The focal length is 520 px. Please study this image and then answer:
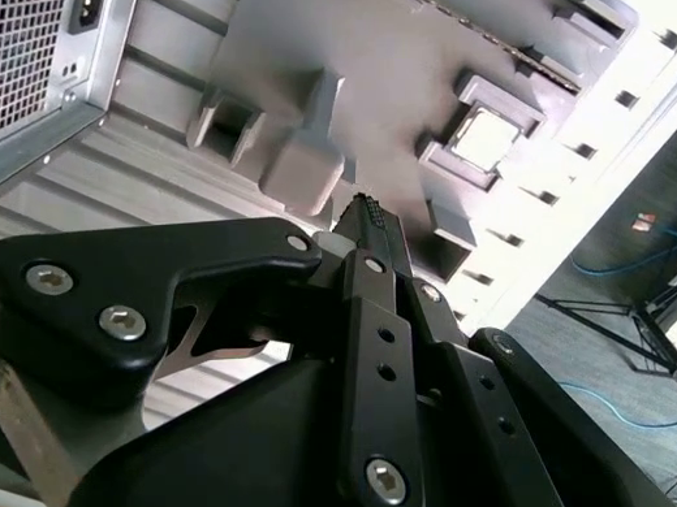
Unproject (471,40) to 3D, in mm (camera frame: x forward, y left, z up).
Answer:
(317, -81, 130)

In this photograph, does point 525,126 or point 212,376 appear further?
point 212,376

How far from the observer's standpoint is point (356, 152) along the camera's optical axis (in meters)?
0.355

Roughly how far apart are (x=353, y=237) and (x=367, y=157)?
0.214 m

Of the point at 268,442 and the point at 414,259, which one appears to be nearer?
the point at 268,442

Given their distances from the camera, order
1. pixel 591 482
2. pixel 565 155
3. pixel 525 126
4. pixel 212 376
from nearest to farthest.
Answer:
pixel 591 482 < pixel 525 126 < pixel 565 155 < pixel 212 376

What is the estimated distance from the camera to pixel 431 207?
36.6 centimetres

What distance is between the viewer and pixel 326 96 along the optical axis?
0.282 m

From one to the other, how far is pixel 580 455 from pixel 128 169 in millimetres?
355

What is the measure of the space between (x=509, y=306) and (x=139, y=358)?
1.290 ft

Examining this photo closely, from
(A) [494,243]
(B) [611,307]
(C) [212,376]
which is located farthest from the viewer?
(B) [611,307]

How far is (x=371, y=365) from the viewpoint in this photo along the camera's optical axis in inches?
3.36

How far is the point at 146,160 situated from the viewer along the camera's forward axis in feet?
1.212

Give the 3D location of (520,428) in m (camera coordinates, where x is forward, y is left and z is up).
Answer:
(0.087, -0.031, -0.030)

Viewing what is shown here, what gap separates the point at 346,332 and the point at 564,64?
297 mm

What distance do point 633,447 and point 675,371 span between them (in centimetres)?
82.0

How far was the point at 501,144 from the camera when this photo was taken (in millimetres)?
335

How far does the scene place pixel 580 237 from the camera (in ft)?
1.280

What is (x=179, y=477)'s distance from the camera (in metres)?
0.060

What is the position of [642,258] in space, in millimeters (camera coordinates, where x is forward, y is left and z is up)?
(1386, -816, -12)

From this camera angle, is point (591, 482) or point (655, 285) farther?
point (655, 285)

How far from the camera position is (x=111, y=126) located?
35.7cm

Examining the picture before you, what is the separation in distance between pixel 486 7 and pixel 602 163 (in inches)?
5.44
